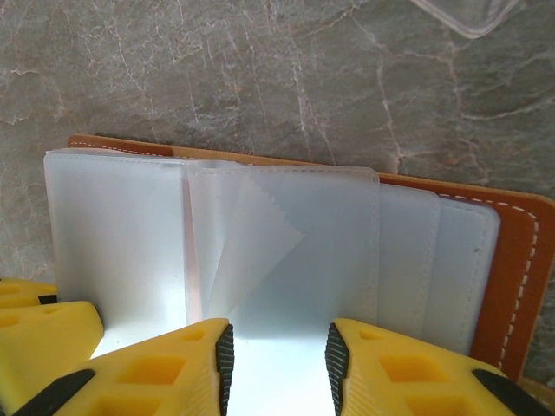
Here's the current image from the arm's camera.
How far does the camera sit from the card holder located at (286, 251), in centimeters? 9 cm.
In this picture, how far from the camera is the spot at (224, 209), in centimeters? 9 cm.
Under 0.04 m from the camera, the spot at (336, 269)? No.
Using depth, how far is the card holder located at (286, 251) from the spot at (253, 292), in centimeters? 2 cm.
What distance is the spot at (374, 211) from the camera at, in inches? 3 in.
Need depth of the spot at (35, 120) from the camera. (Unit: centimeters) 16 cm.
